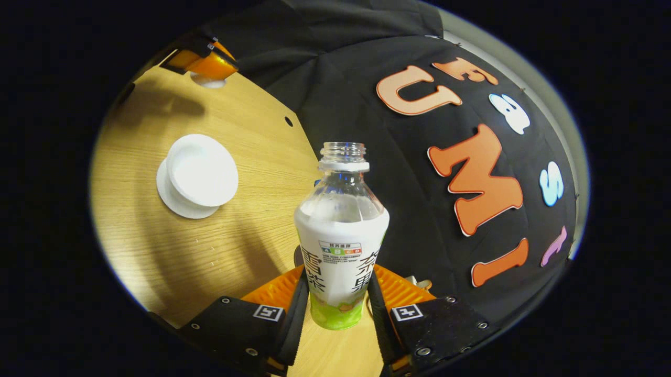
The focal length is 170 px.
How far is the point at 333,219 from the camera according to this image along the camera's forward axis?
3.25 inches

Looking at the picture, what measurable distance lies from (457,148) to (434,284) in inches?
22.35

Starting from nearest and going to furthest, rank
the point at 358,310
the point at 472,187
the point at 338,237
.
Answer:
the point at 338,237, the point at 358,310, the point at 472,187

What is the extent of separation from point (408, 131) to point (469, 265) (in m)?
0.595

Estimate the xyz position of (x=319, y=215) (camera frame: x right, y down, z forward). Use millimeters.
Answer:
(-9, 13, 85)

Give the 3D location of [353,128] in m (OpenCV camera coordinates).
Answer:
(0.060, -0.262, 0.554)

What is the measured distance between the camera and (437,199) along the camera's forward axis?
472 mm

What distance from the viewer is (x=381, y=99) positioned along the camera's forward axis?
19.93 inches

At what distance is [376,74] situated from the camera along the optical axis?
487 millimetres

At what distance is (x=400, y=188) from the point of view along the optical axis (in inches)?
20.11

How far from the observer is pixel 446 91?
1.393ft

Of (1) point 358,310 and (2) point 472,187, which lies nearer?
(1) point 358,310

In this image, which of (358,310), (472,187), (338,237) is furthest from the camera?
(472,187)

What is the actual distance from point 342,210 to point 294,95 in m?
0.721

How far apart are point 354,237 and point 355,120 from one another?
0.569m

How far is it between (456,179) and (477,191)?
97mm

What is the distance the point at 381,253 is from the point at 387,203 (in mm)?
208

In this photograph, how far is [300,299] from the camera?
0.089 metres

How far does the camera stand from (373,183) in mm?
548

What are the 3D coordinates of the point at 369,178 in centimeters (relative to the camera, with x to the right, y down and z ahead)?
(11.1, -5.6, 55.4)

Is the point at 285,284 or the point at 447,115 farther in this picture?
the point at 447,115

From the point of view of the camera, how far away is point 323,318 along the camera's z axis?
0.116 meters

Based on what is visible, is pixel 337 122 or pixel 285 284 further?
pixel 337 122
